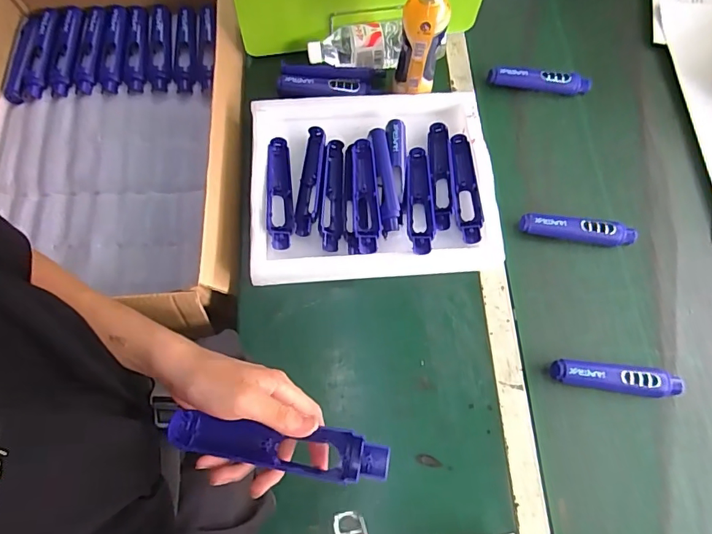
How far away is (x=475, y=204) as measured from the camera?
2.307 feet

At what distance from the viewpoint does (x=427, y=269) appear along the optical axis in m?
0.67

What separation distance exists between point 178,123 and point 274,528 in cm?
63.8

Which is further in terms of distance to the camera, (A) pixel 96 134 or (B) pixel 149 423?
(A) pixel 96 134

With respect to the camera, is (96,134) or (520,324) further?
(96,134)

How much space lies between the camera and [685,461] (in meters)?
0.61

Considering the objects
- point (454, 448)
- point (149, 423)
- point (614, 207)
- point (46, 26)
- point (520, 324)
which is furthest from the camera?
point (46, 26)

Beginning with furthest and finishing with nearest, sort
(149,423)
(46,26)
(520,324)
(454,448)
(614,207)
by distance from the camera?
(46,26) → (614,207) → (520,324) → (454,448) → (149,423)

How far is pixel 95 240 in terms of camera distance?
0.71 m

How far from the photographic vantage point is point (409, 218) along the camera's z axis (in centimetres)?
66.3

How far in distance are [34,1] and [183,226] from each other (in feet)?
1.75

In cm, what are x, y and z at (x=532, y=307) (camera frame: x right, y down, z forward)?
(25.8, 5.9, 68.0)

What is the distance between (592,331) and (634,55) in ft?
1.71

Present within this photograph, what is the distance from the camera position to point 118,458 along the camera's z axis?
335mm

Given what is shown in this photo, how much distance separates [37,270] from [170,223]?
0.36m

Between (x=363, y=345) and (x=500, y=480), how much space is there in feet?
0.80

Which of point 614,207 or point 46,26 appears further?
point 46,26

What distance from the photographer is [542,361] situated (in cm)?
65.0

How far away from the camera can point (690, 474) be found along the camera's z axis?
2.000 feet

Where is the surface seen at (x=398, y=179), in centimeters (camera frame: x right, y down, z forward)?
(6.2, -13.0, 69.1)

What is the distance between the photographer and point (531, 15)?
34.18 inches

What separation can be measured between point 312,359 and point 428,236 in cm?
23.2

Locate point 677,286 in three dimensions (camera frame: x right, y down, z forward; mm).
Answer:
(485, 30, 700)
